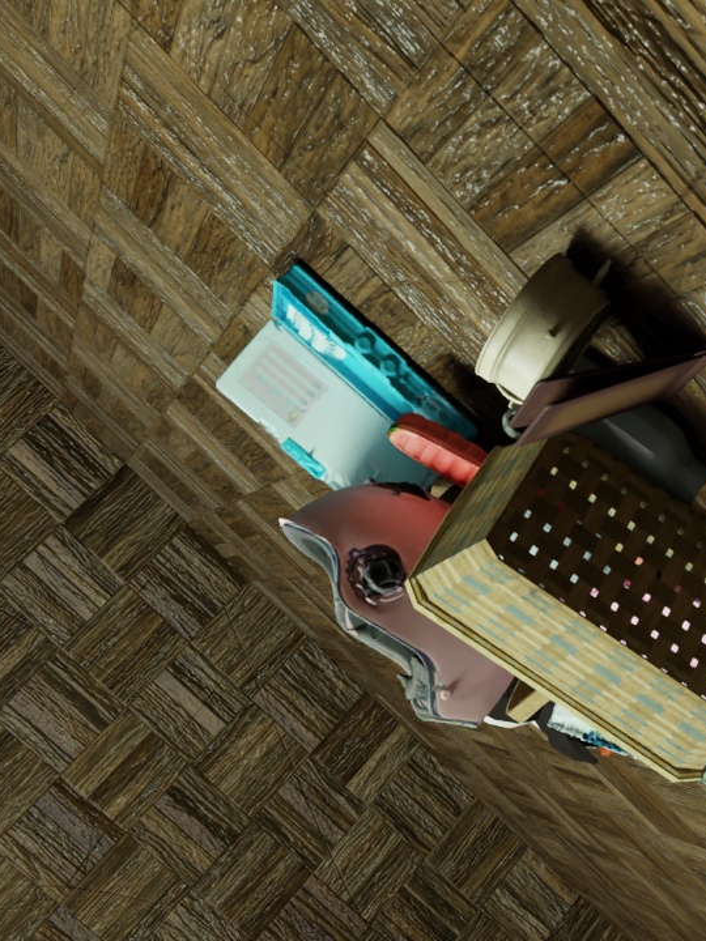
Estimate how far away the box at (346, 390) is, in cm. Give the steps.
Endpoints: (261, 329), (434, 484)
Real span ~ 21.9 cm
Span in pixels = sqrt((434 - 261)**2 + (484 - 329)**2) = 232 px
Focal length ~ 1200 px
Depth = focal length * real span / span in pixels = 1200 * 21.9 / 232 = 113.3 cm
